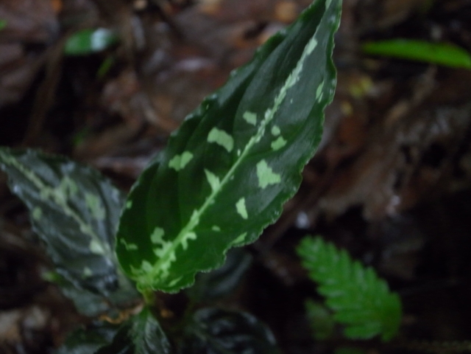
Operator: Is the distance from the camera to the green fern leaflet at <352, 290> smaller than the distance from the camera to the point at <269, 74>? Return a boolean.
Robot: false
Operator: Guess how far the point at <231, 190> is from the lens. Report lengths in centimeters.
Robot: 18.0 cm
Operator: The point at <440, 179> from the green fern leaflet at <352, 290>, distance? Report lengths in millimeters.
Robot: 80 mm
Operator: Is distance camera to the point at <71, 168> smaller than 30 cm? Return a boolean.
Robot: true
